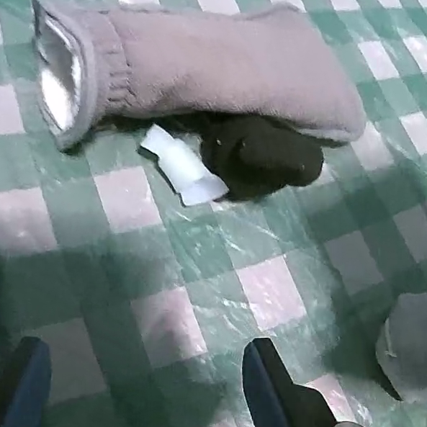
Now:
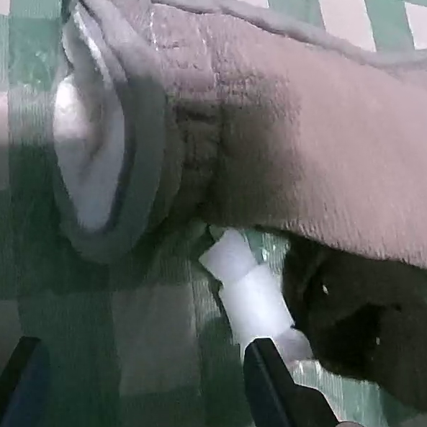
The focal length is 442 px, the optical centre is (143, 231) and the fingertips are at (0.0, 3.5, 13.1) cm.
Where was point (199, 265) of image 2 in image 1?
[142, 151]
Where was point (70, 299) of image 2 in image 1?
[70, 183]
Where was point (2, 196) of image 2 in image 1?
[20, 135]
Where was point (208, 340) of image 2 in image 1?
[159, 197]
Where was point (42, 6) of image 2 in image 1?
[22, 36]
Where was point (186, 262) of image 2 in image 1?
[134, 155]
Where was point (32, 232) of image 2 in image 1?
[42, 151]
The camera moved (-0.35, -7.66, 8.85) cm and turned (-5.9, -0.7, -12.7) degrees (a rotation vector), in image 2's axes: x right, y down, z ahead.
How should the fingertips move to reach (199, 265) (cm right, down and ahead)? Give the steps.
Match in image 1: (142, 151)
Lens distortion: small
Corrected for the turn = (142, 151) rotated by (5.9, 0.7, 12.7) degrees = (171, 106)
Disparity in y = 106 - 265 = -159 px
Pixels from centre = 106 - 231 = -125 px
Depth = (focal length · move down - pixels from centre · move ahead) / disparity = (442 · (-7.66) - (-125) · 8.85) / (-159) = (-3385.72 - (-1106.25)) / (-159) = -2279.47 / (-159) = 14.3 cm
Right of the camera = (x - centre x) · depth / focal length = (199 - 143) · 14.3 / 442 = 1.8 cm
Down from the camera = (y - centre y) · depth / focal length = (265 - 231) · 14.3 / 442 = 1.1 cm
From the fingertips = (right, down, depth) - fingertips = (1.8, 1.1, 14.3) - (0.0, 3.5, 13.1) = (1.8, -2.4, 1.2) cm
Between the fingers? no
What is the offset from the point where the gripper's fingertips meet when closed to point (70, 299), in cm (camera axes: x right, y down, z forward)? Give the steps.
Match in image 1: (70, 183)
Lens distortion: small
Corrected for the turn = (70, 183) rotated by (5.9, 0.7, 12.7) degrees = (92, 122)
Disparity in y = 122 - 299 = -177 px
Pixels from centre = 122 - 231 = -109 px
Depth = (focal length · move down - pixels from centre · move ahead) / disparity = (442 · (-7.66) - (-109) · 8.85) / (-177) = (-3385.72 - (-964.65)) / (-177) = -2421.07 / (-177) = 13.7 cm
Right of the camera = (x - centre x) · depth / focal length = (70 - 143) · 13.7 / 442 = -2.3 cm
Down from the camera = (y - centre y) · depth / focal length = (299 - 231) · 13.7 / 442 = 2.1 cm
From the fingertips = (right, down, depth) - fingertips = (-2.3, 2.1, 13.7) - (0.0, 3.5, 13.1) = (-2.3, -1.4, 0.6) cm
Between the fingers? maybe
